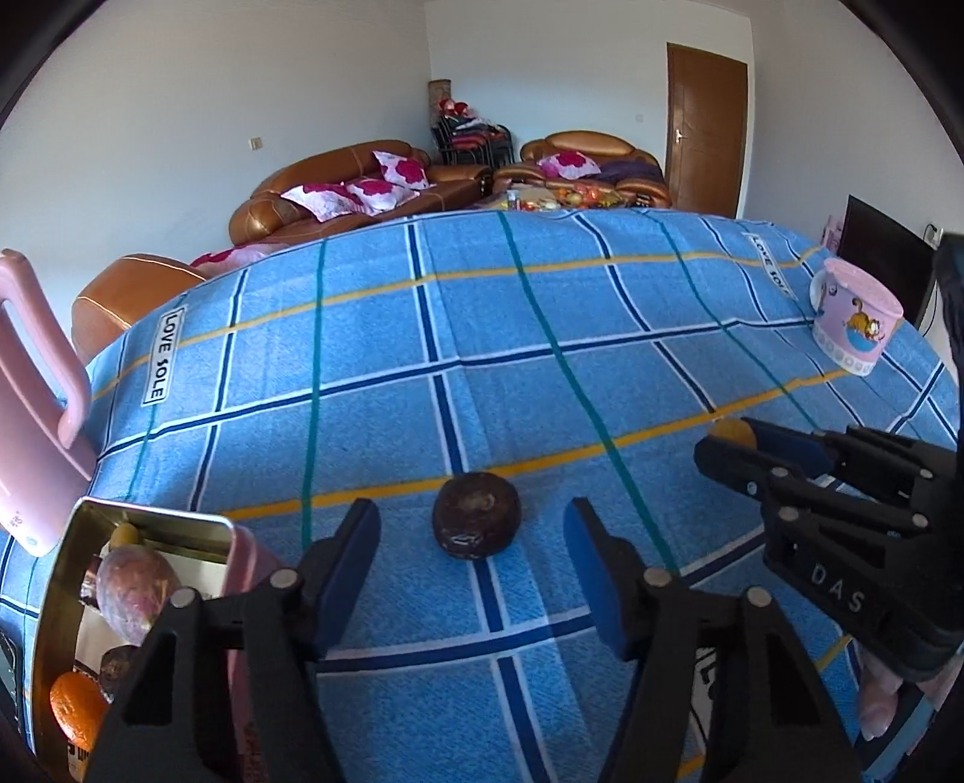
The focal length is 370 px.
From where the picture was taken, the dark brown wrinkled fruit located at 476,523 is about 13.6 centimeters away.
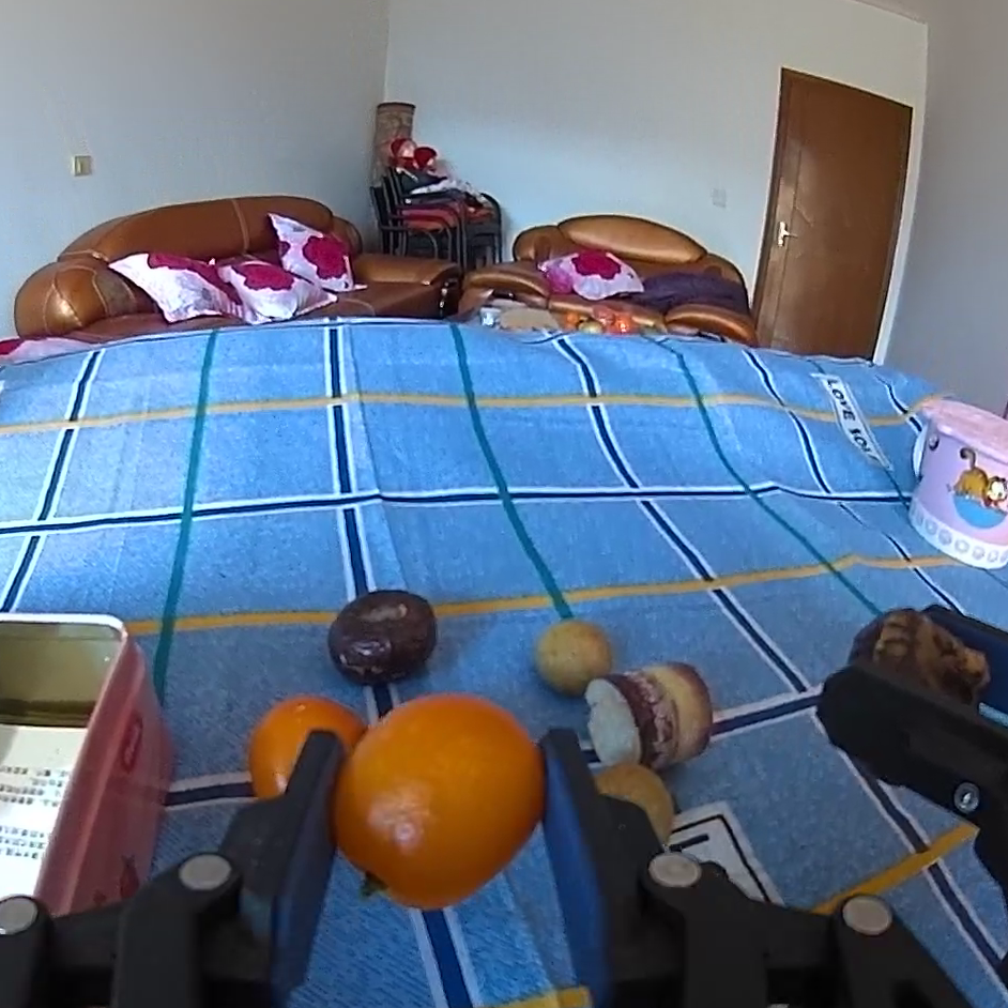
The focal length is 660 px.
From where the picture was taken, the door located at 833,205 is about 303.9 centimeters away.
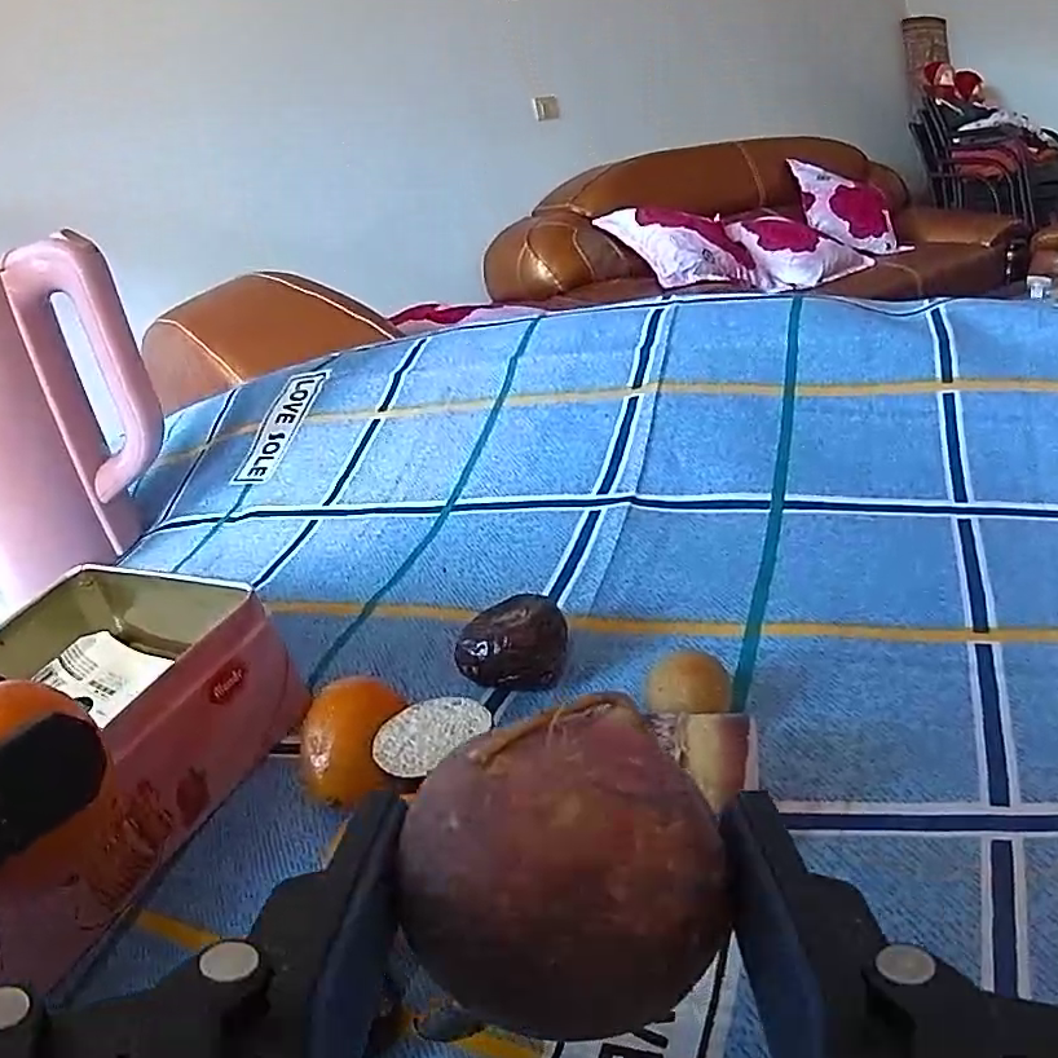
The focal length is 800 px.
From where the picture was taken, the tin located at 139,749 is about 21.1 centimeters away.
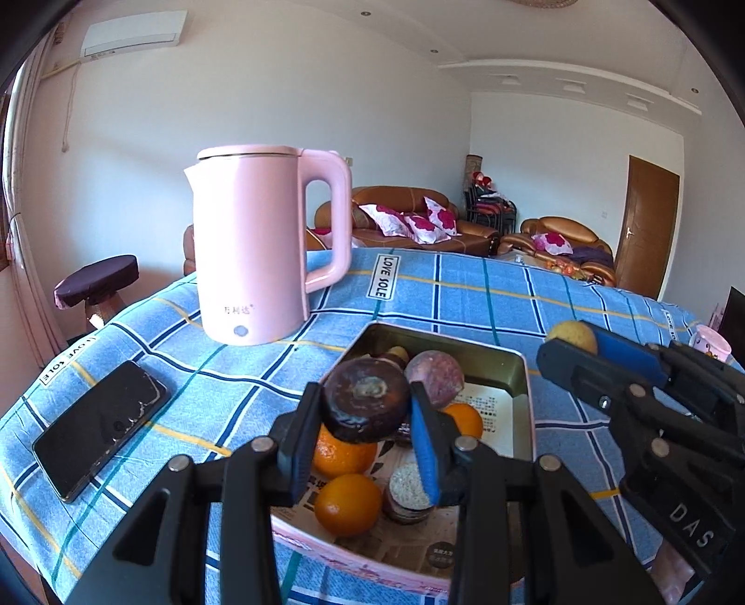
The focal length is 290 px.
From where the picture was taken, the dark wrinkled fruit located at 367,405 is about 10.3 centimeters away.
